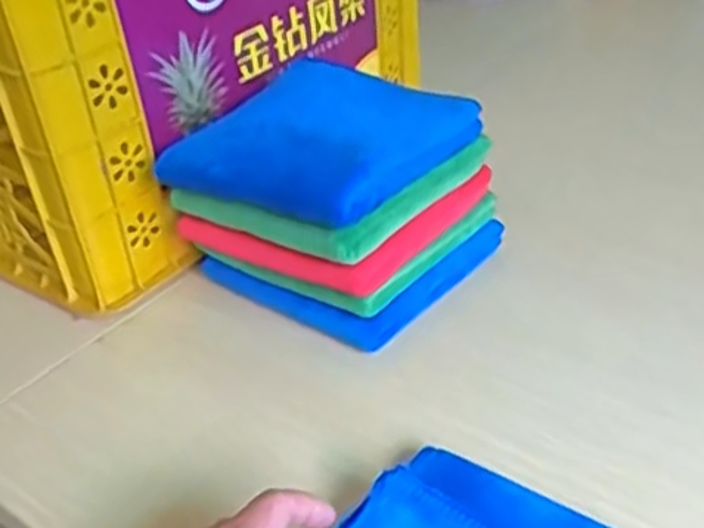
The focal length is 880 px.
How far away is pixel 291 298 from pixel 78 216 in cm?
17.8

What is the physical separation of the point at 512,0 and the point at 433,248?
0.92m

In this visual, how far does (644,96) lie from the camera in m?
1.53

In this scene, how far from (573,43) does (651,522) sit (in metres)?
1.15

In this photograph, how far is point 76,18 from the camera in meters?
0.61

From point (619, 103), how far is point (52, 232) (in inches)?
44.51

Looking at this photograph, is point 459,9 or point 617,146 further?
point 617,146

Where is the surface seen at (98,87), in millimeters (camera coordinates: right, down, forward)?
(-185, -128, 639)

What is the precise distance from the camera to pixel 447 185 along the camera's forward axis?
636 millimetres

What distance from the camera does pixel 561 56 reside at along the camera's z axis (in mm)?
1487

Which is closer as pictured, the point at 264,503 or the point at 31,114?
the point at 264,503

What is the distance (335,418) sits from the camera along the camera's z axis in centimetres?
65.6

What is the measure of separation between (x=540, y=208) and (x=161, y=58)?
3.508ft

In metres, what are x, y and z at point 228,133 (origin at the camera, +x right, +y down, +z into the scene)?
(-0.092, -0.097, 0.650)

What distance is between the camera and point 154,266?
2.407 feet

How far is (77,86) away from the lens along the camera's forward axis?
623 millimetres

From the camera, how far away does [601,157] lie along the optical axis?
62.14 inches

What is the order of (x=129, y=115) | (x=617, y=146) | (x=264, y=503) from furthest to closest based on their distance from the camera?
(x=617, y=146)
(x=129, y=115)
(x=264, y=503)

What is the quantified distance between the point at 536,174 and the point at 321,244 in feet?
3.59

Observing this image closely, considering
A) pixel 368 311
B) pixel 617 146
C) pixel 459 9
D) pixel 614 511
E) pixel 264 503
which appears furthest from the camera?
pixel 617 146

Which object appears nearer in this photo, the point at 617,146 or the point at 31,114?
the point at 31,114

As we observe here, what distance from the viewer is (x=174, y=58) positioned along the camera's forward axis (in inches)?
26.17

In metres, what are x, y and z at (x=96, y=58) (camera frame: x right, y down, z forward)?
(-0.183, -0.148, 0.629)
